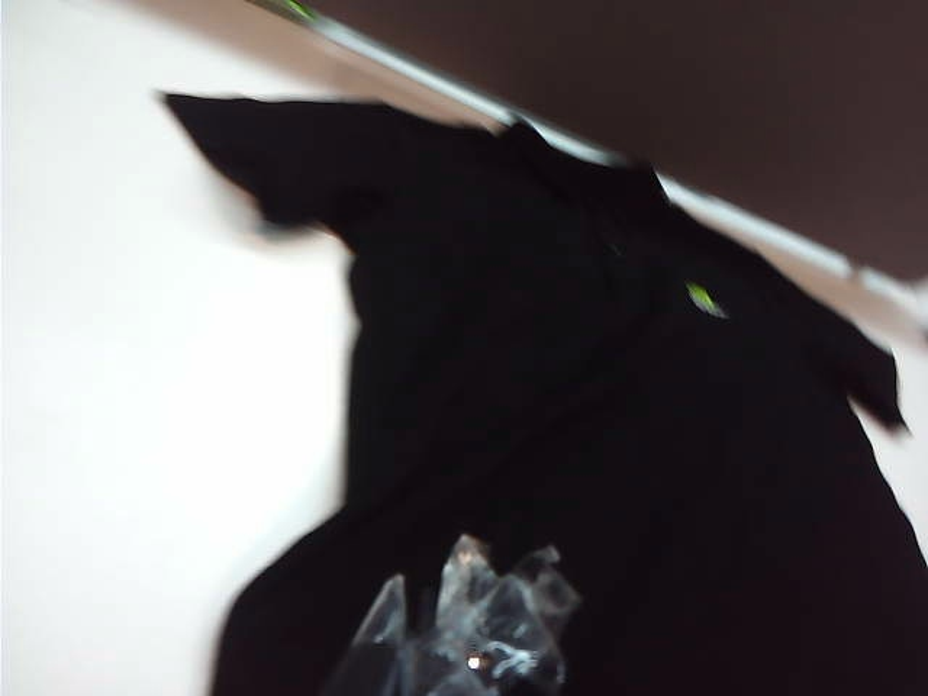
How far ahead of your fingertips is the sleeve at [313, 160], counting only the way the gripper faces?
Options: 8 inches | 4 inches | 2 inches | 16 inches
16 inches
